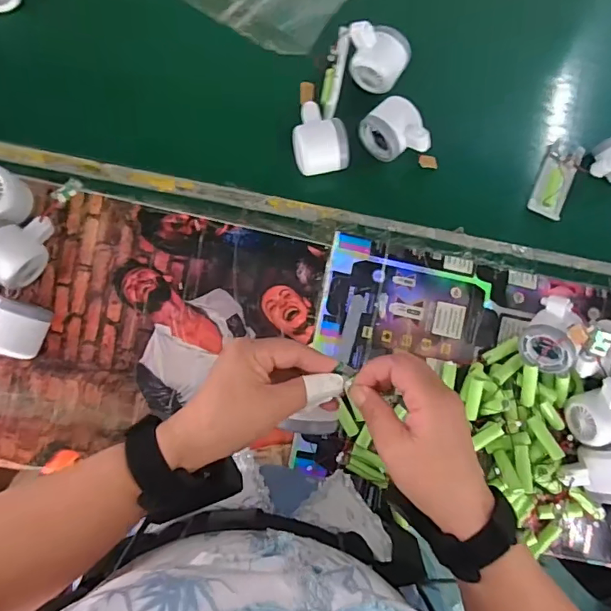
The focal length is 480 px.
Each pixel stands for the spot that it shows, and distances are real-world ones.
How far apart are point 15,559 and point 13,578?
0.011 meters

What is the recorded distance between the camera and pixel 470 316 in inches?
22.70

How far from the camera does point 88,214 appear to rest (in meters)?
0.564

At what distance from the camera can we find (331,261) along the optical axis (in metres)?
0.571

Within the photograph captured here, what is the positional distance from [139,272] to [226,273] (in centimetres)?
10.0

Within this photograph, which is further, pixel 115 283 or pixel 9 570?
pixel 115 283

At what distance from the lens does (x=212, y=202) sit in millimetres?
578

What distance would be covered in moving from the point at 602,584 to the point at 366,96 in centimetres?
99.9

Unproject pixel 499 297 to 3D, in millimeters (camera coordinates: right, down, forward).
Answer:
(231, -10, 577)

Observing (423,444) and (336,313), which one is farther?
(336,313)

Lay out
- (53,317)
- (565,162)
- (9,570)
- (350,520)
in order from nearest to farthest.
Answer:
(9,570)
(350,520)
(53,317)
(565,162)

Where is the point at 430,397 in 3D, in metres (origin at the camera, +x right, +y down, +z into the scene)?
(0.082, 0.060, 0.318)

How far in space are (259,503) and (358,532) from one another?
8.7 centimetres

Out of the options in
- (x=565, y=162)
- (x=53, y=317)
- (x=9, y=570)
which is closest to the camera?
(x=9, y=570)

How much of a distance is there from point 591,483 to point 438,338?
22.3 cm

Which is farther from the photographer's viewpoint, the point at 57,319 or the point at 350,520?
the point at 57,319

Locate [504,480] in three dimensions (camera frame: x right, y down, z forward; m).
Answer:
(0.214, 0.188, 0.520)

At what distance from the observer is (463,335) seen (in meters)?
0.574

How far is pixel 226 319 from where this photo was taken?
1.839 feet

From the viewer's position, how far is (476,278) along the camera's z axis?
0.579 metres

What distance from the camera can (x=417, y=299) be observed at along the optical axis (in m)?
0.570

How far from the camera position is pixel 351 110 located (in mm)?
616

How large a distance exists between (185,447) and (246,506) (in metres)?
0.118
